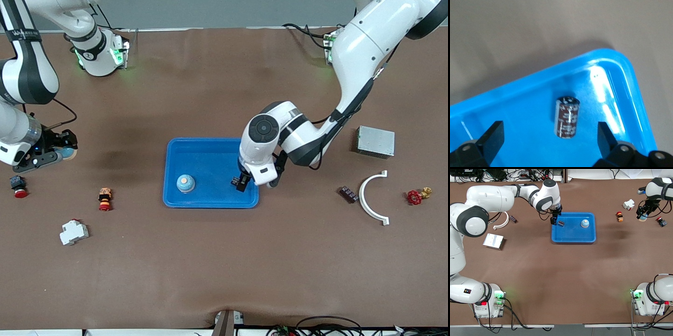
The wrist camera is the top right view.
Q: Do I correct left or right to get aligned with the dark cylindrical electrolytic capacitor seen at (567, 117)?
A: Right
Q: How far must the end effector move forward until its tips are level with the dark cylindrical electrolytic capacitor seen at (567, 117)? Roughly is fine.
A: ~0.03 metres
